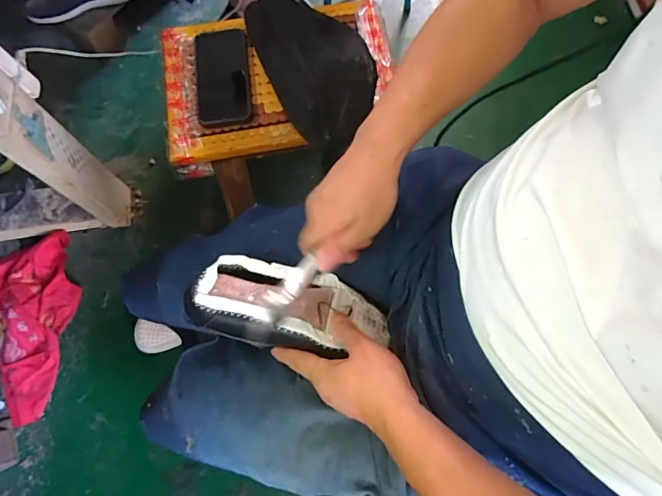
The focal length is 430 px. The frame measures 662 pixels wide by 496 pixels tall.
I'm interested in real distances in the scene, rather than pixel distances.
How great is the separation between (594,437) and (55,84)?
137.8 centimetres

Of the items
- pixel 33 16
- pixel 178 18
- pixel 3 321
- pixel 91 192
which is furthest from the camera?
pixel 178 18

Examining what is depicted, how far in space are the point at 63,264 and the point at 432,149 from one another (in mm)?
931

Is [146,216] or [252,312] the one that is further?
[146,216]

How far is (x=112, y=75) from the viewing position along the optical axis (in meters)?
1.212

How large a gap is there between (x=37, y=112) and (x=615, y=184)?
2.724 ft

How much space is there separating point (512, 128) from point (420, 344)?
23.65 inches

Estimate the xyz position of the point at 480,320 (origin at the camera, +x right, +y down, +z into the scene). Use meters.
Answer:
(0.111, 0.054, 0.324)

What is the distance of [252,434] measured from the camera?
1.499 feet

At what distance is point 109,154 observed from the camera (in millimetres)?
1137

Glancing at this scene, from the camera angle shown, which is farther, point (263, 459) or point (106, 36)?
point (106, 36)

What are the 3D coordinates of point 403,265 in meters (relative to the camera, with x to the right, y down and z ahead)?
(0.076, 0.018, 0.450)

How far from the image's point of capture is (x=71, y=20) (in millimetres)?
1156

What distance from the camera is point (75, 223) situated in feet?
3.244

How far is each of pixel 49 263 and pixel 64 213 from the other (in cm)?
12.2

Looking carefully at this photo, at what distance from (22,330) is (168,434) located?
2.219 ft

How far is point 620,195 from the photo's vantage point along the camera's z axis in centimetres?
26.6

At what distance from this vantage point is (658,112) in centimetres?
24.2

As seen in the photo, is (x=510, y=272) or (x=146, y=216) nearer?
(x=510, y=272)

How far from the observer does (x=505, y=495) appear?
0.306m

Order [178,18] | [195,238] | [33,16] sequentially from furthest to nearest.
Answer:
[178,18], [33,16], [195,238]

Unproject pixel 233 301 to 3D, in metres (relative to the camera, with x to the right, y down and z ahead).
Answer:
(-0.100, 0.054, 0.439)

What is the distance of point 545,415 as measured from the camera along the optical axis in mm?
305
